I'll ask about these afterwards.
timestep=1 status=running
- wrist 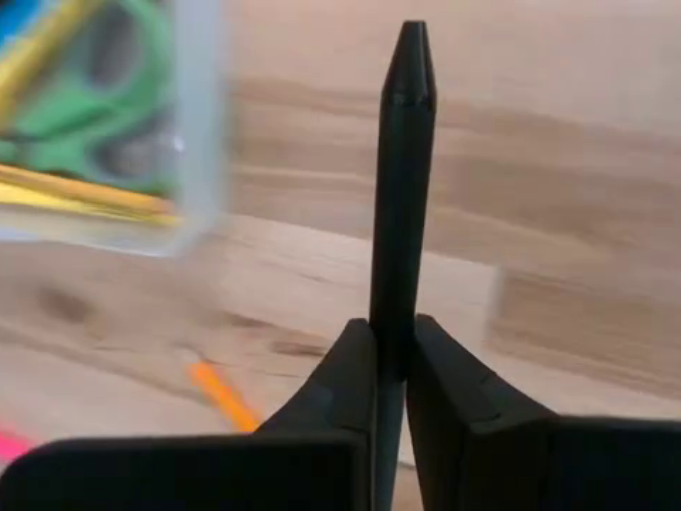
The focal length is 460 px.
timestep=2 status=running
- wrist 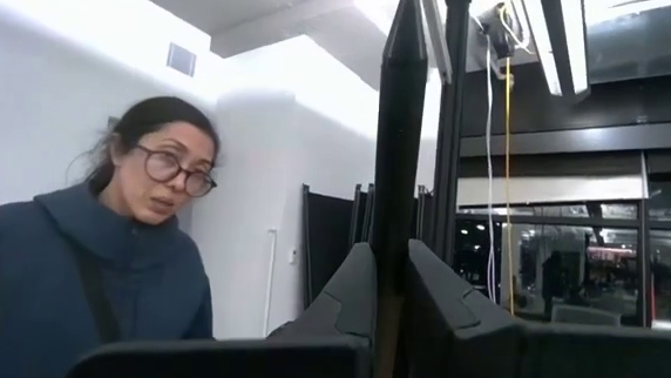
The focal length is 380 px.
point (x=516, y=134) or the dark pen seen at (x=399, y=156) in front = the dark pen seen at (x=399, y=156)
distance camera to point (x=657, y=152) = 116.6 inches
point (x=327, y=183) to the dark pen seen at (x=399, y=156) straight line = 136.3 inches
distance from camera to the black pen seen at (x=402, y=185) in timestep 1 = 3.2 inches
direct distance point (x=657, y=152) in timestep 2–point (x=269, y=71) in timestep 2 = 133.9 inches
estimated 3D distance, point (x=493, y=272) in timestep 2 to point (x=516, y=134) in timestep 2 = 52.4 inches
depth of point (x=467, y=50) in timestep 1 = 5.9 inches
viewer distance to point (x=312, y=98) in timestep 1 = 6.8 inches
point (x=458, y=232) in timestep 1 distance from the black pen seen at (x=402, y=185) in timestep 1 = 3.5 inches
